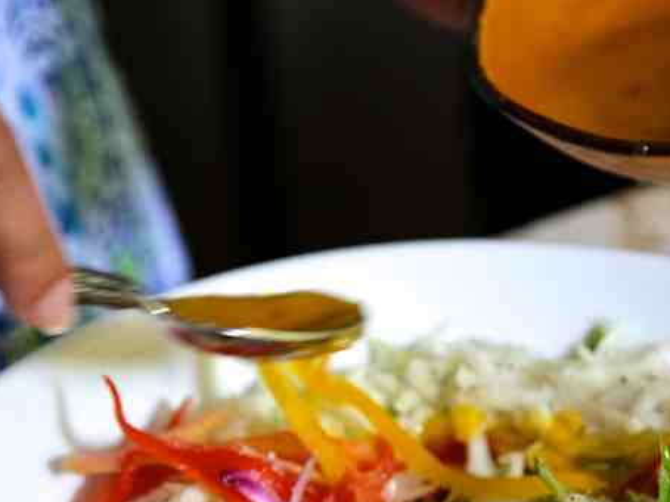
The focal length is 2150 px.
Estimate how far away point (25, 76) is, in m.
0.808
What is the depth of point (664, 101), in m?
0.616
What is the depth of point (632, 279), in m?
0.659
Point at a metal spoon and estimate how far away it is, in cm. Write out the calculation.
Location: (233, 318)
Opposite edges: (74, 294), (360, 332)
Size in the image = sqrt((360 - 74)**2 + (332 - 294)**2) = 289 px
Physical size ~ 8.3 cm
Depth = focal length * physical size / size in the image = 2150 * 8.3 / 289 = 61.7 cm
